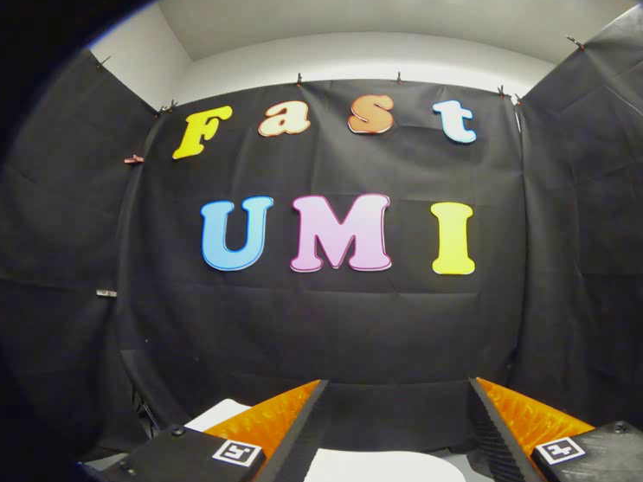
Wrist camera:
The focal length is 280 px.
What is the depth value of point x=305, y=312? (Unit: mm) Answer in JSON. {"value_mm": 944}
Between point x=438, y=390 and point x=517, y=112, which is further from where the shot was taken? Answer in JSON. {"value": "point x=517, y=112"}
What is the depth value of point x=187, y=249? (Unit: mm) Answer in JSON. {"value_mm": 1081}
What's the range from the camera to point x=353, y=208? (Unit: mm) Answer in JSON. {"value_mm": 1031}
